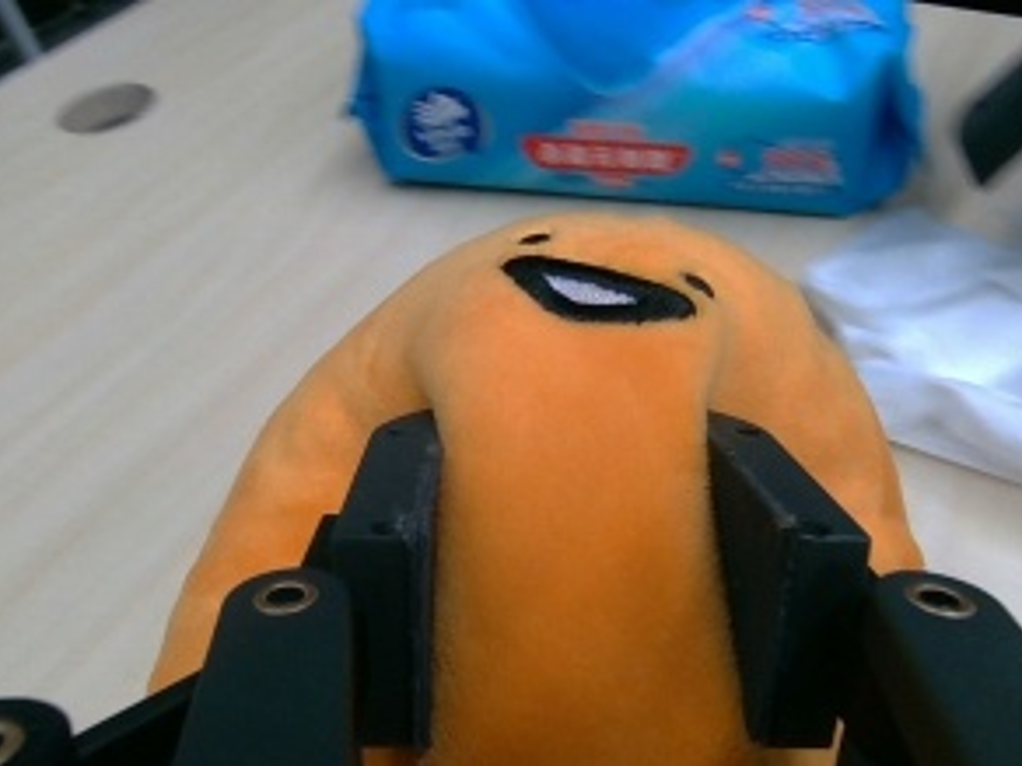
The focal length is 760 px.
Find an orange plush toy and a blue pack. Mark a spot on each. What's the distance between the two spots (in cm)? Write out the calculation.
Orange plush toy: pixel (593, 327), depth ≈ 9.7 cm
Blue pack: pixel (726, 103), depth ≈ 25.5 cm
Offset in the image plane ≈ 11.5 cm
Depth offset = 25.5 − 9.7 = 15.8 cm
Straight-line distance = √(offset in the image plane² + depth offset²) = √(11.5² + 15.8²) = 19.5 cm
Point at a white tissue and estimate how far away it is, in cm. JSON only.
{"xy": [1006, 341], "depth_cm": 21.3}
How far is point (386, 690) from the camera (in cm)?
7.6
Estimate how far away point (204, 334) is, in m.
0.273
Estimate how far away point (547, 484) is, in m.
0.088
